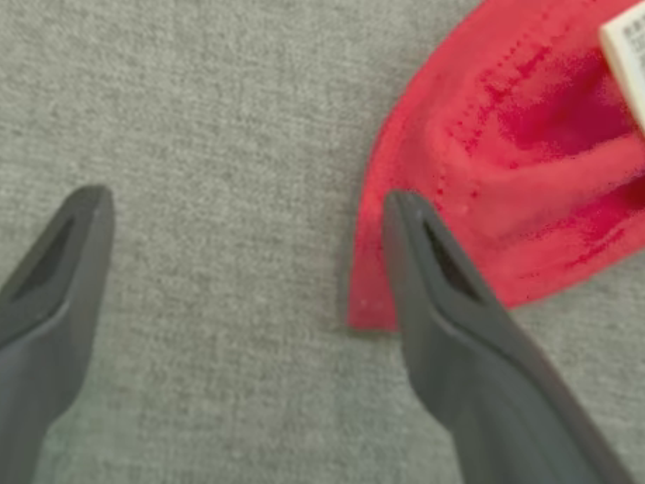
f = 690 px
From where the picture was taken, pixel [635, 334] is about fourteen centimetres away.
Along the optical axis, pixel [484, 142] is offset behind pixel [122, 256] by two centimetres.
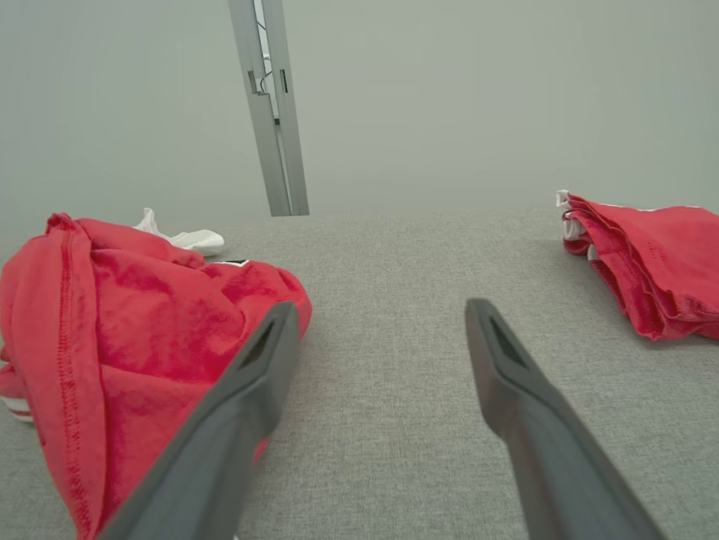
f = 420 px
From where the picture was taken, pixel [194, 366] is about twenty-one centimetres away.
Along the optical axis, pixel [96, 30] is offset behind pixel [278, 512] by forty-seven centimetres.
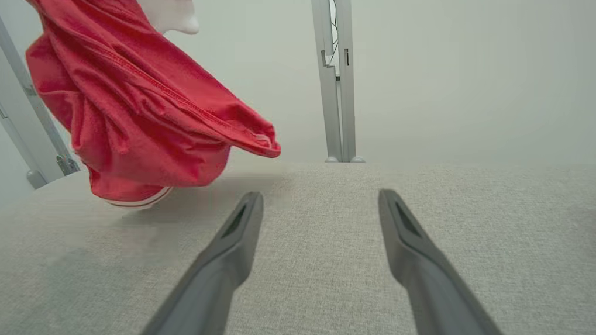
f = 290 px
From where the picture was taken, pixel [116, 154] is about twenty-four centimetres away.
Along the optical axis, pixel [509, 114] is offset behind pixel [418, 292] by fifty-three centimetres.
